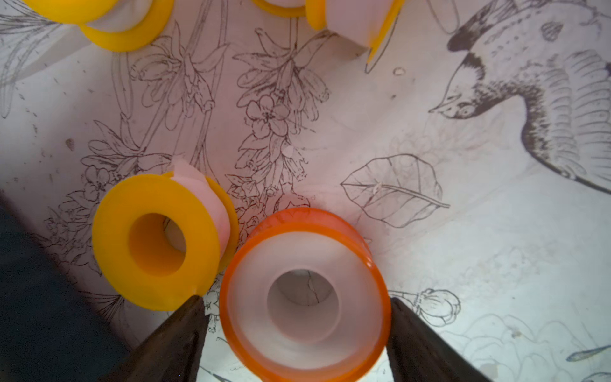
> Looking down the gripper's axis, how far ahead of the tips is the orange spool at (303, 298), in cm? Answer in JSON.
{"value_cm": 1.3}
